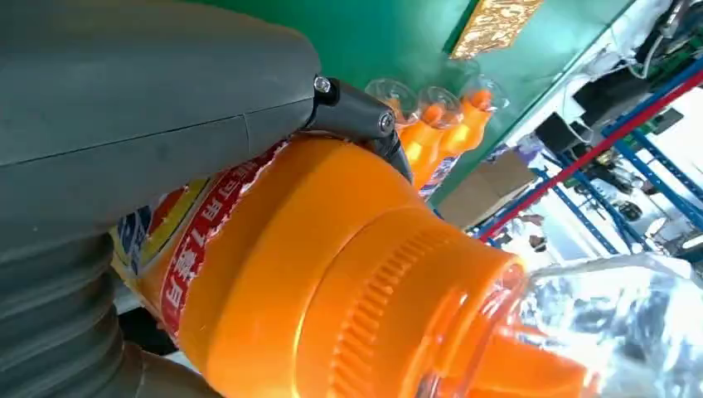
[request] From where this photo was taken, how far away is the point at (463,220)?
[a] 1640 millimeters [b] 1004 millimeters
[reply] [b] 1004 millimeters
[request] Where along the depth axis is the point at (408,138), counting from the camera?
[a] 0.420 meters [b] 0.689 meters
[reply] [a] 0.420 meters
